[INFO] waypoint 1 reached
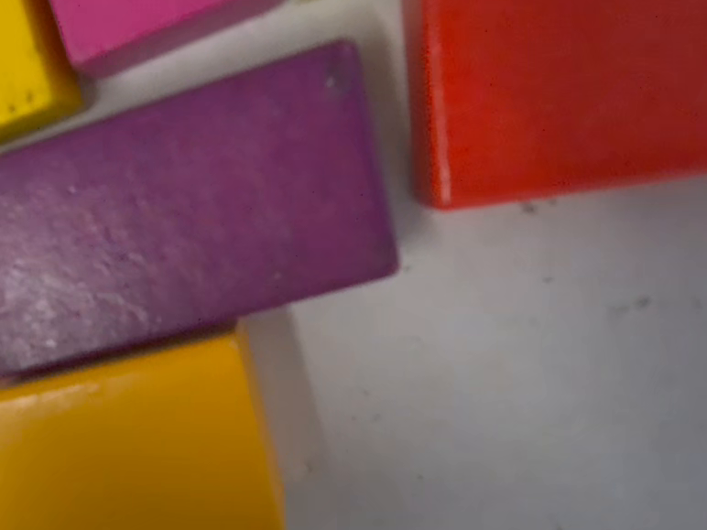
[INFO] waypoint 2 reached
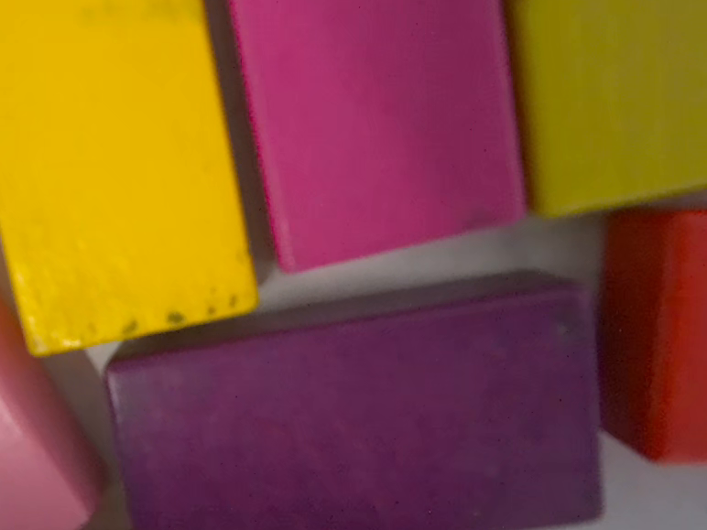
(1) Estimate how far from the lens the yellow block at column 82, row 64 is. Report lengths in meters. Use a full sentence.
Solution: The z-distance from the camera to the yellow block at column 82, row 64 is 0.067 meters.
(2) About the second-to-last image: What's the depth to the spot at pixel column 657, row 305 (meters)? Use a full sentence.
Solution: The spot at pixel column 657, row 305 sits 0.105 meters from the camera.
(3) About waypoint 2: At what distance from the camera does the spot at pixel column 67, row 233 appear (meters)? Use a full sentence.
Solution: The depth of the spot at pixel column 67, row 233 is 0.069 meters.
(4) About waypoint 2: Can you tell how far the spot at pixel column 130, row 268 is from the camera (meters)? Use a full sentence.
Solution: Measured from the camera, the spot at pixel column 130, row 268 is 0.071 meters away.
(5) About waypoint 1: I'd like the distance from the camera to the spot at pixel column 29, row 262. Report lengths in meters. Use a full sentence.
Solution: The range from the camera to the spot at pixel column 29, row 262 is 0.077 meters.
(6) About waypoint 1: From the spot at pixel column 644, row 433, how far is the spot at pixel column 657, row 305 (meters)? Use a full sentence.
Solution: Measured in 3D, the distance from the spot at pixel column 644, row 433 to the spot at pixel column 657, row 305 is 0.018 meters.
